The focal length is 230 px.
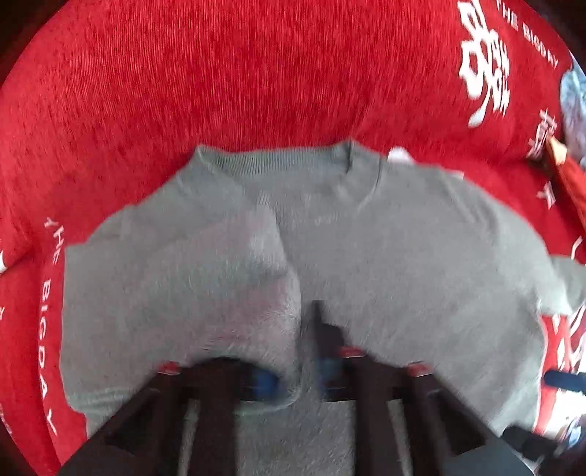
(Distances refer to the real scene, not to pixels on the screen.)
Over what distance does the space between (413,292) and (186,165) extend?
217mm

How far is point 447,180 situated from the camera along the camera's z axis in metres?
0.200

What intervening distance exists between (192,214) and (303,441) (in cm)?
18.7

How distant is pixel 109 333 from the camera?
11.9cm

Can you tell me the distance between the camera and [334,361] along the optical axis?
80 mm

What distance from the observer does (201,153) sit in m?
0.173

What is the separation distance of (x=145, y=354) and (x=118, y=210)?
0.155m

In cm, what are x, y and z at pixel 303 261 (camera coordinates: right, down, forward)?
(0.7, 1.0, 15.7)

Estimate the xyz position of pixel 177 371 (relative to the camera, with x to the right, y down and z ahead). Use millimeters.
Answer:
(-44, 47, 69)

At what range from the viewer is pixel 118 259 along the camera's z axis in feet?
0.498

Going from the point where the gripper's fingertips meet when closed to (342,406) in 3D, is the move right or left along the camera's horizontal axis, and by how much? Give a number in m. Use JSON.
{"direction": "right", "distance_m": 0.030}

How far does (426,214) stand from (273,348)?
17.7cm

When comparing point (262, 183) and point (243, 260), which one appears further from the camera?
point (262, 183)

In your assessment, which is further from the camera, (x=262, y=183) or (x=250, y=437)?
(x=262, y=183)

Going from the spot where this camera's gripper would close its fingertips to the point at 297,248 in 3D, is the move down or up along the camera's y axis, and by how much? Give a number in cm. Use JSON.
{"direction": "up", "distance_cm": 3.4}

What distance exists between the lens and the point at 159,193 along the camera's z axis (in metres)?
0.186

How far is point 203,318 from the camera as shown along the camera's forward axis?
12.7 cm

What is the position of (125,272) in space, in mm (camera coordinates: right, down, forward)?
(-136, 20, 146)

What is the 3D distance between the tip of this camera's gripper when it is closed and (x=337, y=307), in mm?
32

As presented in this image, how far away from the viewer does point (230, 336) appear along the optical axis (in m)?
0.090

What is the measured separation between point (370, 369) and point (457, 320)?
4.50 inches

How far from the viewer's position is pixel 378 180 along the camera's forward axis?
0.650ft

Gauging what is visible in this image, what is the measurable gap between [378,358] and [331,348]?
0.059m

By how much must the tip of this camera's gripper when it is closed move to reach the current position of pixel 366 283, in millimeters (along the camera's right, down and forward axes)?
(52, -10, 18)
